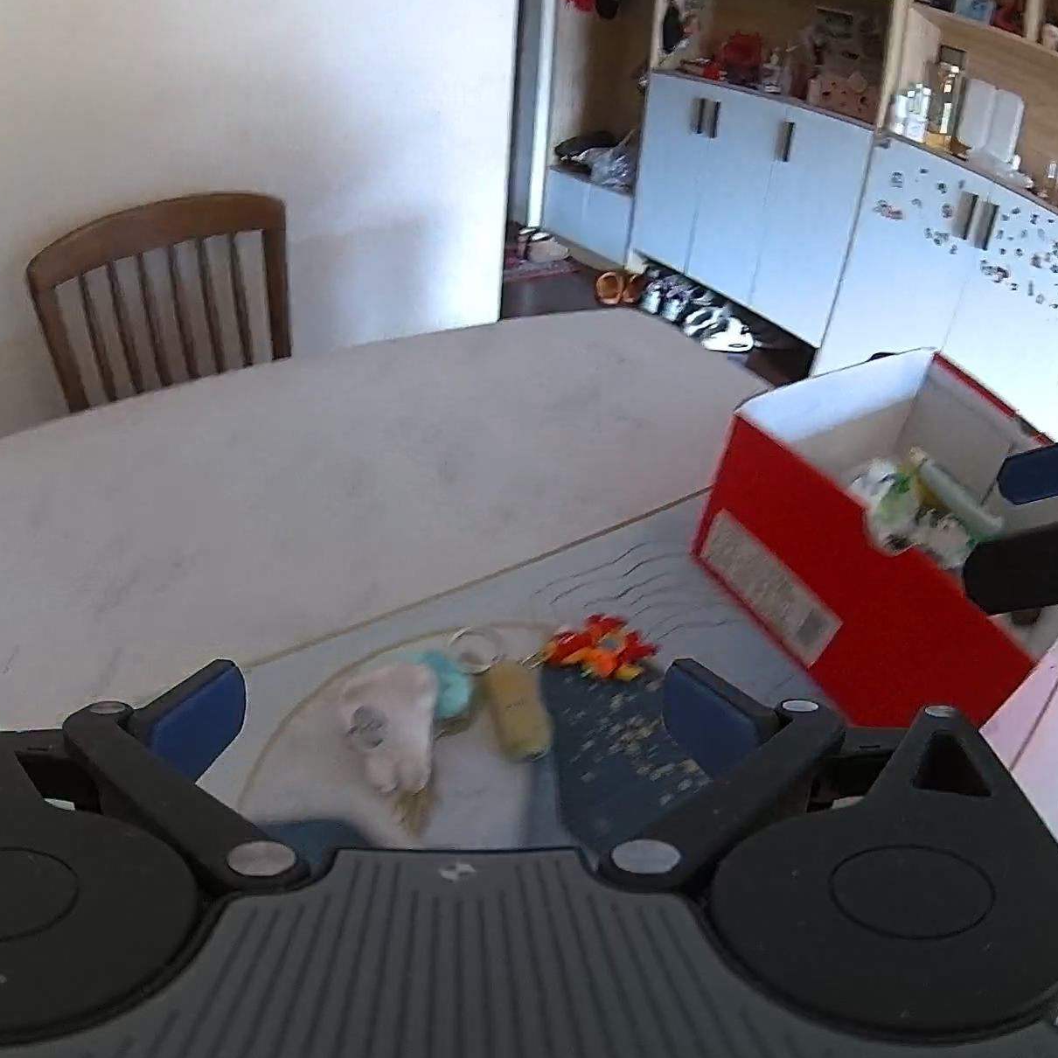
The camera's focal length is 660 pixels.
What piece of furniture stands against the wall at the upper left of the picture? a wooden chair
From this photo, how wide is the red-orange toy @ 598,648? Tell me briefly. Approximately 5.0 centimetres.
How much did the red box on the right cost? The photo can't tell us what the box cost.
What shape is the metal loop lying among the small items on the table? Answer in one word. round
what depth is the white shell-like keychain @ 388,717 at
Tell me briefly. Looks like 26.7 centimetres.
